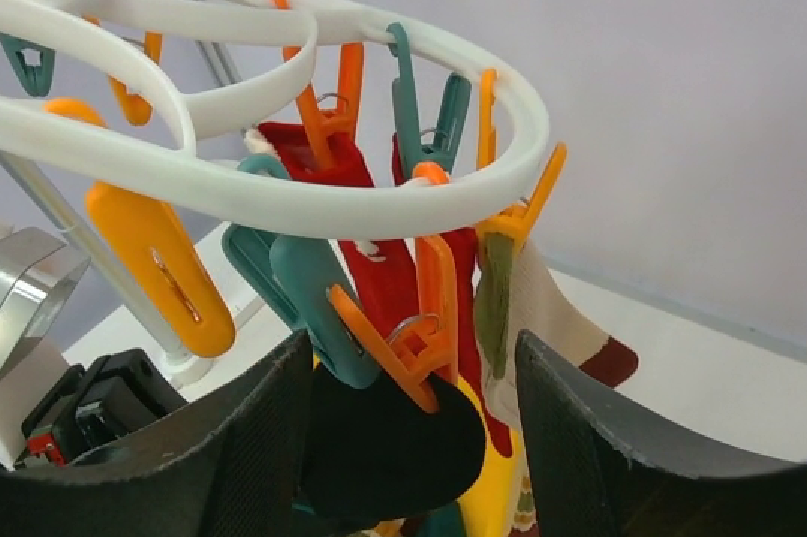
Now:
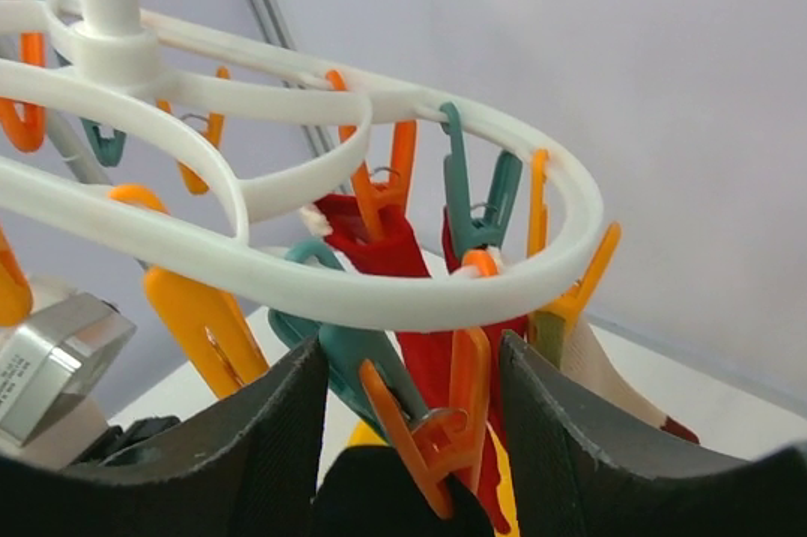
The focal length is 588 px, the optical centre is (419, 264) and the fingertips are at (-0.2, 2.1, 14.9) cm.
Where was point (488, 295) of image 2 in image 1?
[443, 203]
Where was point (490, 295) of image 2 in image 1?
[444, 203]
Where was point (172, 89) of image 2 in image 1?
[103, 4]
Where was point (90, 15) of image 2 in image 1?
out of view
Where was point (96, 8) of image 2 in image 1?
out of view
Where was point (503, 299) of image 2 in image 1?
[457, 207]
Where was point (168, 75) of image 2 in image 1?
out of view
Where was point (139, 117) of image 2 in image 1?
[69, 32]
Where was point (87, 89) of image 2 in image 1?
[7, 0]
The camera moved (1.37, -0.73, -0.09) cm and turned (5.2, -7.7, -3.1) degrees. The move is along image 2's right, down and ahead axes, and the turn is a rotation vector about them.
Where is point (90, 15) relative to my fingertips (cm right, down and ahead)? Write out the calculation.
Match in image 1: out of view, so can't triangulate
Depth ≈ 15.7 cm
Right of the camera ≈ -8.9 cm
Down from the camera ≈ -6.8 cm
Offset = (right, down, depth) − fingertips = (-8.9, -6.8, 15.7) − (-0.2, 2.1, 14.9) = (-8.7, -8.9, 0.8) cm
Between the fingers? no
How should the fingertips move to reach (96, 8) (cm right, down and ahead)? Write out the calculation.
Match in image 1: out of view, so can't triangulate
Depth ≈ 15.5 cm
Right of the camera ≈ -8.6 cm
Down from the camera ≈ -6.9 cm
Offset = (right, down, depth) − fingertips = (-8.6, -6.9, 15.5) − (-0.2, 2.1, 14.9) = (-8.4, -9.0, 0.6) cm
Between the fingers? no
